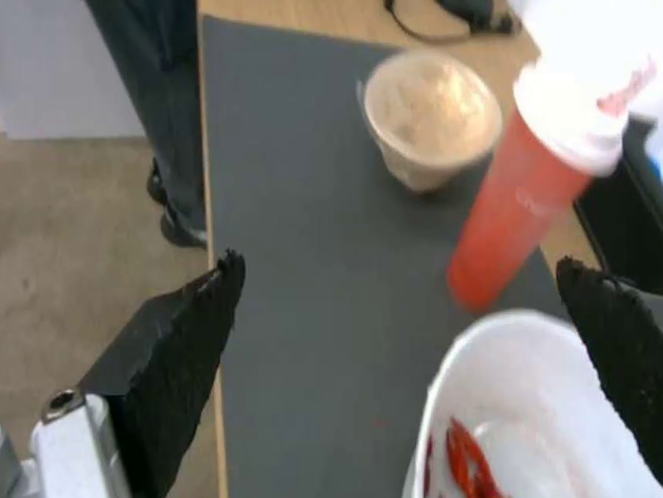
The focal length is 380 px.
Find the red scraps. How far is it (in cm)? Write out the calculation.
Position in the image: (475, 478)
Opposite edges: (457, 484), (488, 465)
Apparent size = √((488 − 457)² + (484 − 465)²) = 36 px
Real size ≈ 3.0 cm
Distance = focal length × real size ÷ apparent size = 380 × 3.0 ÷ 36 = 31.7 cm
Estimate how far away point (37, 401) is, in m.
0.91
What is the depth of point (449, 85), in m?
0.53
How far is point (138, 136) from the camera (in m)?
1.36
